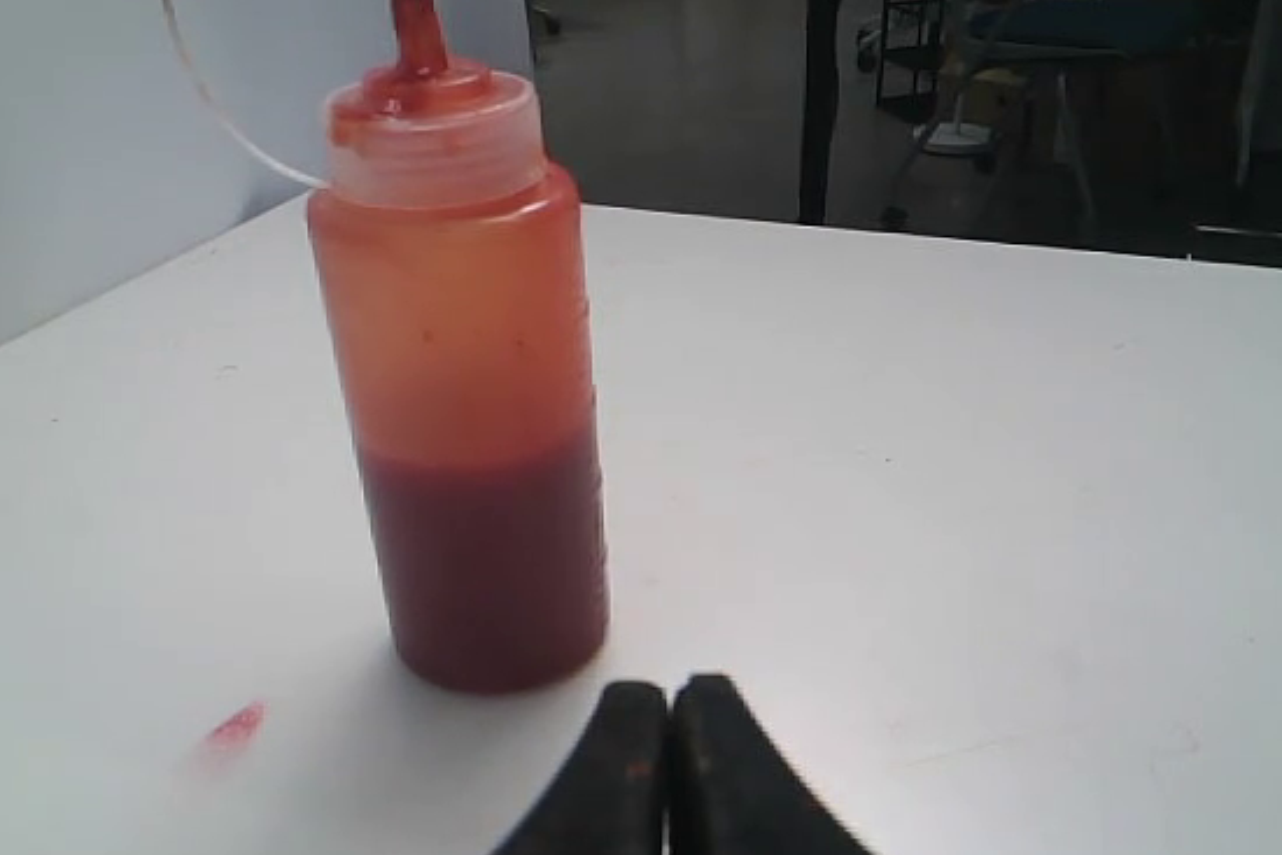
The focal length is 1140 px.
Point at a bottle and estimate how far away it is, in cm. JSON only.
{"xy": [446, 220], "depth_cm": 26.1}
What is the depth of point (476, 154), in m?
0.260
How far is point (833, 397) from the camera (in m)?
0.506
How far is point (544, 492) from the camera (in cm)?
31.2
